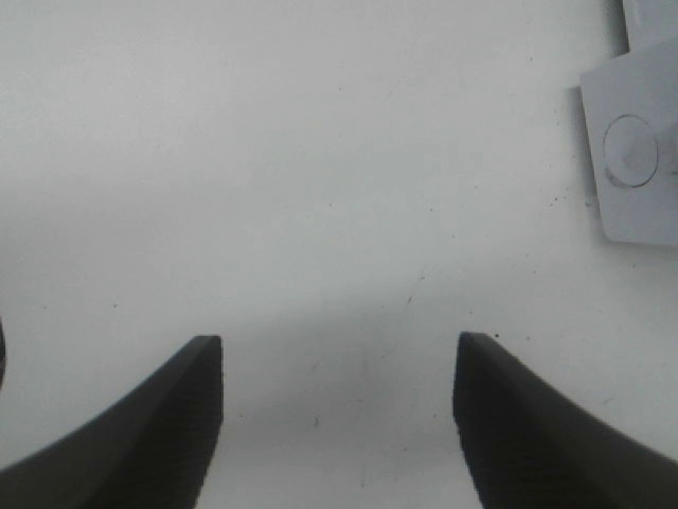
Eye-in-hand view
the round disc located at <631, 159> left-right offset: 14.7 cm right.
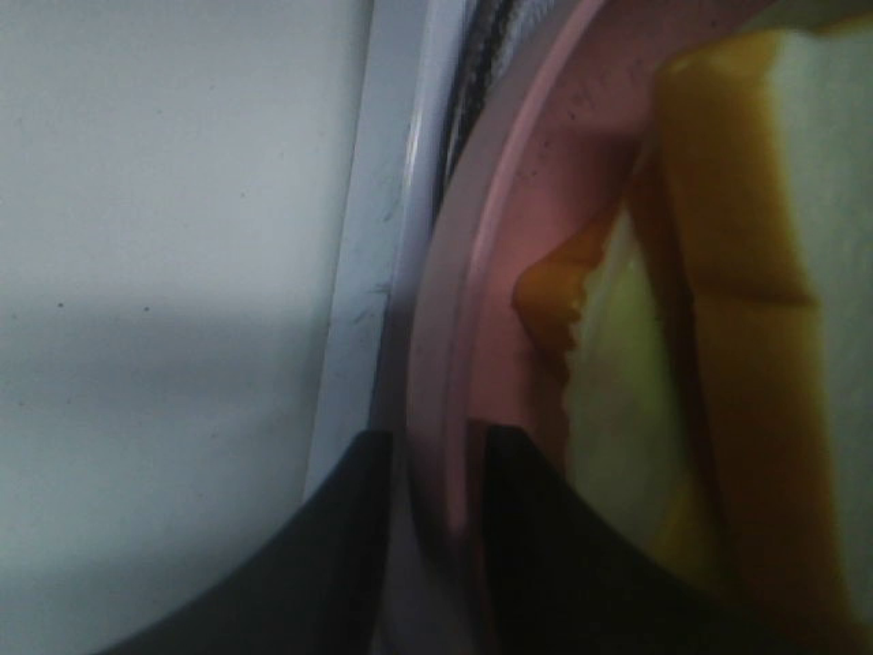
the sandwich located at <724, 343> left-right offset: 4.8 cm right.
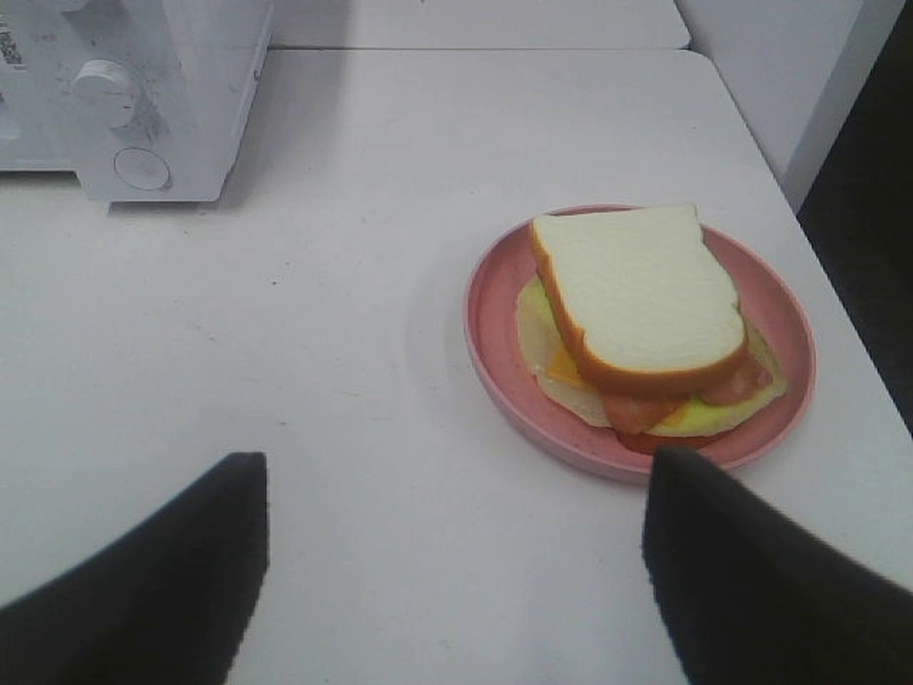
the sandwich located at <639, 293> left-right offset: 11.1 cm right.
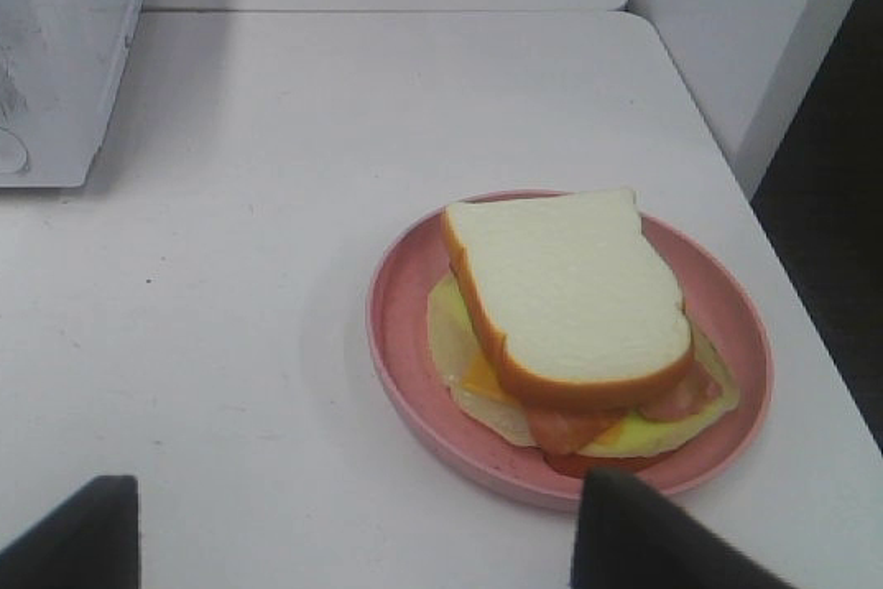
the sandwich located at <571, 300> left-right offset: 11.2 cm right.
